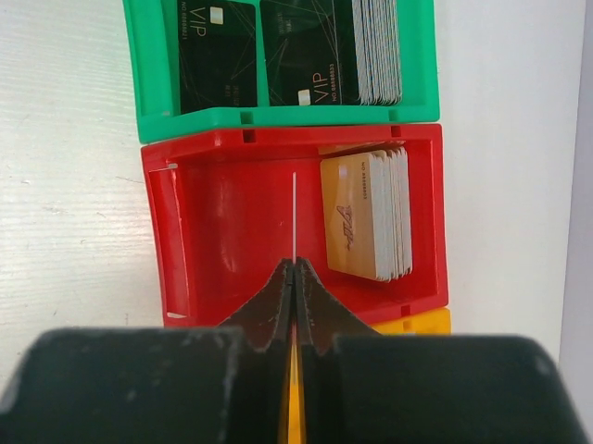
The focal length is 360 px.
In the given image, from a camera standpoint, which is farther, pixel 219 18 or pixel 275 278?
pixel 219 18

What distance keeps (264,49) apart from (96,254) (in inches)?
7.20

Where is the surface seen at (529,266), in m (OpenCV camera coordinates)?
(0.238, 0.041, 0.367)

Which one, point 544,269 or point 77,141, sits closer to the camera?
point 77,141

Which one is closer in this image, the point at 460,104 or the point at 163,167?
the point at 163,167

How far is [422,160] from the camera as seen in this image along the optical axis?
0.23 metres

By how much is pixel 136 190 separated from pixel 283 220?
104mm

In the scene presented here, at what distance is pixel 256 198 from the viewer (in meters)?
0.26

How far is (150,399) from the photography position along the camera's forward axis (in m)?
0.03

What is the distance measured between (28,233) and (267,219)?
15.3 cm

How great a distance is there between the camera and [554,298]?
0.38 metres

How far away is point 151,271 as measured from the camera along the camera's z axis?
0.25 m

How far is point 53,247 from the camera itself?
23.0cm

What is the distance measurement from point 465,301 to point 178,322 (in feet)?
0.87

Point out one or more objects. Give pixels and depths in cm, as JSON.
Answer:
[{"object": "thin card", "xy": [294, 217], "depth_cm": 27.4}]

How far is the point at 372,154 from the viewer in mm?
237

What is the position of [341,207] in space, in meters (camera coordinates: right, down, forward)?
(0.032, -0.014, 0.262)

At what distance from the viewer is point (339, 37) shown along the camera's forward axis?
23.6 centimetres
